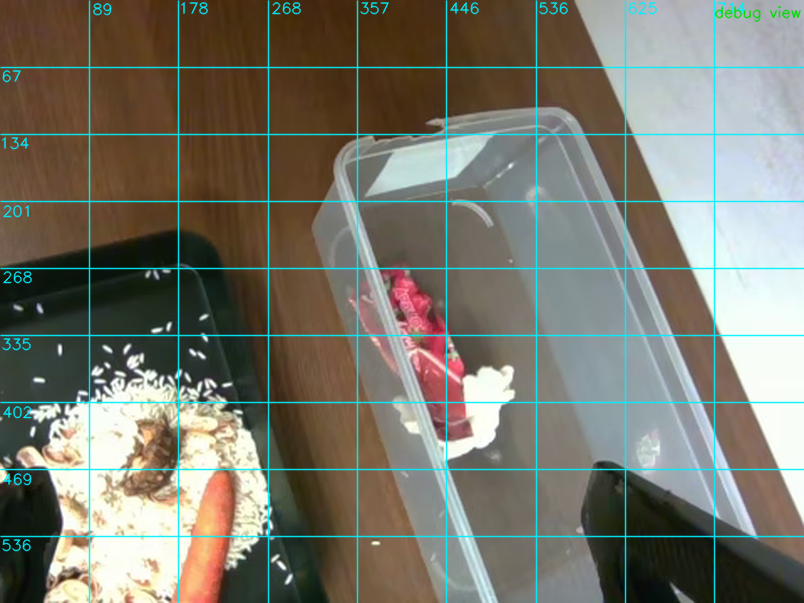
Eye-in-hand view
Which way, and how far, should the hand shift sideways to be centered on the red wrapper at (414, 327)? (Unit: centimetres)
6.4 right
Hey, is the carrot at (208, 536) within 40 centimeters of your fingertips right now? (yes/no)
yes
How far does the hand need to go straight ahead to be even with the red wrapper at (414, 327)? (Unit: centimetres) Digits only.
27.7
